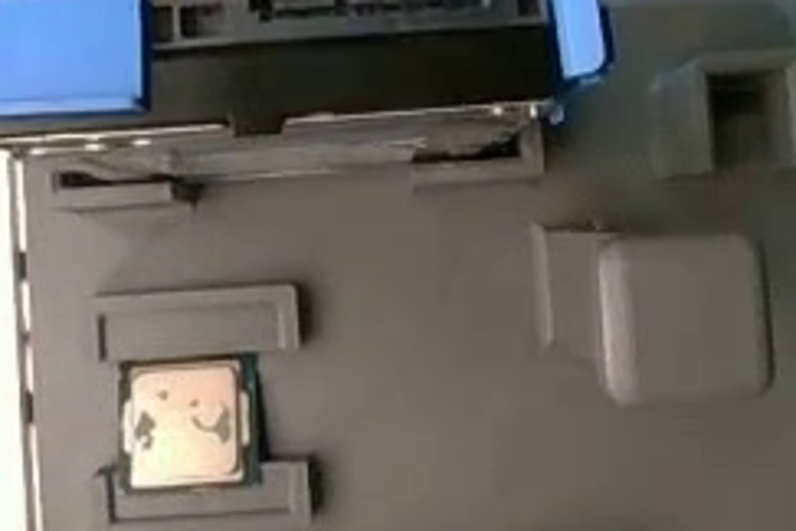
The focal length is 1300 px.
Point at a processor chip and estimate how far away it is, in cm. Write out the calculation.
Location: (185, 408)
Opposite edges: (124, 429), (251, 420)
Size in the image = √((251 − 124)² + (429 − 420)²) = 127 px
True size ≈ 3.4 cm
Distance from the camera = focal length × true size ÷ size in the image = 1300 × 3.4 ÷ 127 = 34.8 cm
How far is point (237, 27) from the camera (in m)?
0.216
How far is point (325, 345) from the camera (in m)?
0.357
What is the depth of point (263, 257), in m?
0.358
